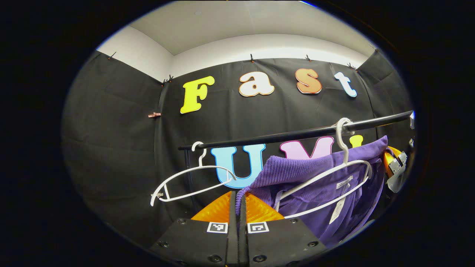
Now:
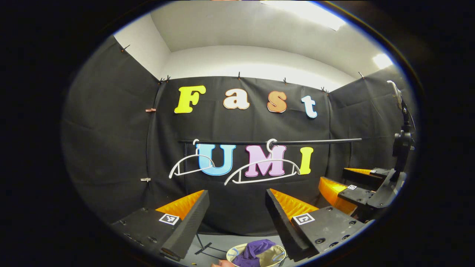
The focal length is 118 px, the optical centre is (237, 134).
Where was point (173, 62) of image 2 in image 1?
[177, 64]
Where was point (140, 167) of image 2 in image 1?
[148, 181]
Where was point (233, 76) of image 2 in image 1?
[244, 60]
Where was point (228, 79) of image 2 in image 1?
[240, 64]
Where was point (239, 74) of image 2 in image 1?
[251, 56]
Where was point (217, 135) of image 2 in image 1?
[237, 133]
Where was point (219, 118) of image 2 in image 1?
[236, 110]
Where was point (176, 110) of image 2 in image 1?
[182, 110]
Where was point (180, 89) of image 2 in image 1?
[184, 85]
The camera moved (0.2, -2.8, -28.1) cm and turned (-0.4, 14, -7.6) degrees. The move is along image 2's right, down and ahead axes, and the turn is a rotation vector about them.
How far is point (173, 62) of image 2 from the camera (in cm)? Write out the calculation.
In image 1: (177, 64)
Lens distortion: too large to triangulate
Estimated depth ≈ 136.3 cm
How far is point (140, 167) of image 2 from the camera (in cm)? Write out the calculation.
In image 1: (148, 181)
Lens distortion: too large to triangulate
Estimated depth ≈ 70.9 cm
